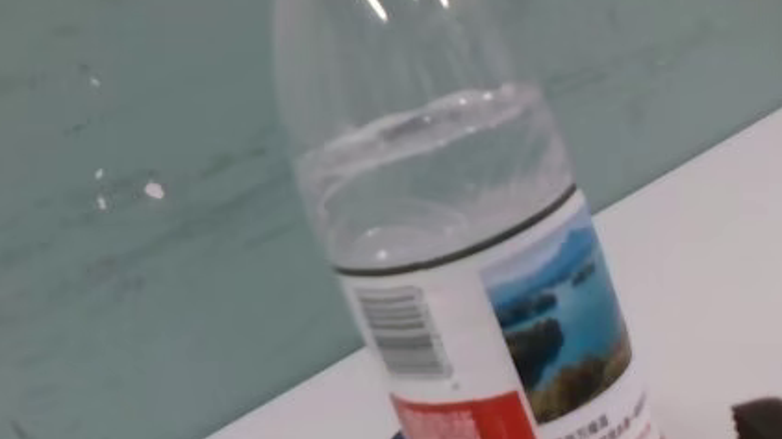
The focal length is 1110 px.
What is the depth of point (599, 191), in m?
0.66
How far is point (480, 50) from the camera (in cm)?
25.7
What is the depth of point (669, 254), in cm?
56.2
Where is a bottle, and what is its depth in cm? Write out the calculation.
Pixel: (447, 212)
Endpoints: (328, 256), (567, 164)
Size in pixels = √((567 - 328)² + (256 - 164)²) = 256 px
Actual size ≈ 6.1 cm
Depth = focal length × actual size / size in pixels = 1110 × 6.1 / 256 = 26.4 cm
